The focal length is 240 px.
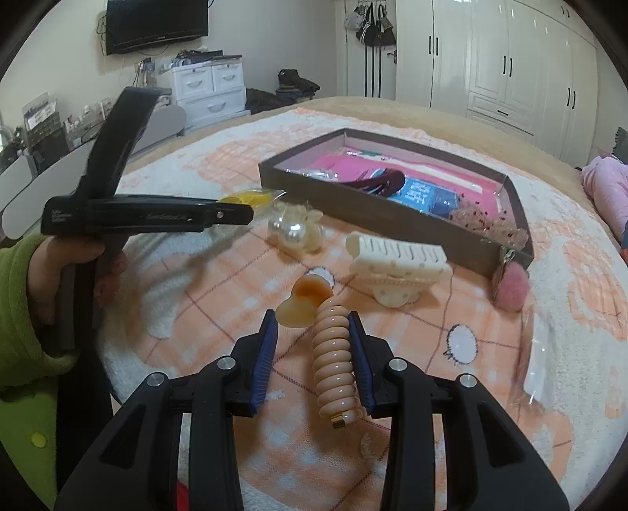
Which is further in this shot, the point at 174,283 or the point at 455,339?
the point at 174,283

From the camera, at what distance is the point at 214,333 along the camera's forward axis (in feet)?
0.459

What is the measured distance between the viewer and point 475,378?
0.200 ft

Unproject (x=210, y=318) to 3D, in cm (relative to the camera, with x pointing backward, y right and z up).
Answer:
(-14.8, -6.8, -4.0)

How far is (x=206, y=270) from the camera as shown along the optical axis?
7.13 inches

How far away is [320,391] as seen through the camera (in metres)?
0.088

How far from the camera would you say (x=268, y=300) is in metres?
0.161

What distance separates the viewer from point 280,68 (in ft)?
6.234

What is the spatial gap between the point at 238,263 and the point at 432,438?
0.574 ft

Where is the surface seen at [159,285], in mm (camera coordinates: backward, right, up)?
(-170, -125, -22)

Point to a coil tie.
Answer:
(334, 354)

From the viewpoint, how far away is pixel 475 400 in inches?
2.03

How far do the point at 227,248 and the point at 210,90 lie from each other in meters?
1.537

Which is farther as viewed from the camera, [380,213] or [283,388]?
[380,213]

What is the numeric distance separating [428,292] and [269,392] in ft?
0.428

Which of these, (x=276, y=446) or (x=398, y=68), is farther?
(x=398, y=68)

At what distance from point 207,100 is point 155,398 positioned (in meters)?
1.652

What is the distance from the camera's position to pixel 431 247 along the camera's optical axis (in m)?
0.158
